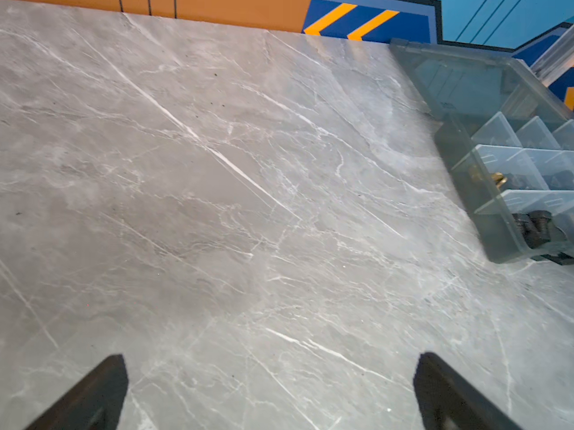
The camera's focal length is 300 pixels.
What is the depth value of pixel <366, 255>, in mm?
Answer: Roughly 333mm.
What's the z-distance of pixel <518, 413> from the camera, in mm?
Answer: Roughly 300mm.
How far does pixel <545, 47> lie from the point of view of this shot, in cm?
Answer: Roughly 67.0cm.
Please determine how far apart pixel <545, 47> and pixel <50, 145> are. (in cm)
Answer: Roughly 93.0cm.
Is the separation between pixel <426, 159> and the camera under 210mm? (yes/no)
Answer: No.
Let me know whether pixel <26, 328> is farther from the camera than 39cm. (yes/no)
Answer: No.
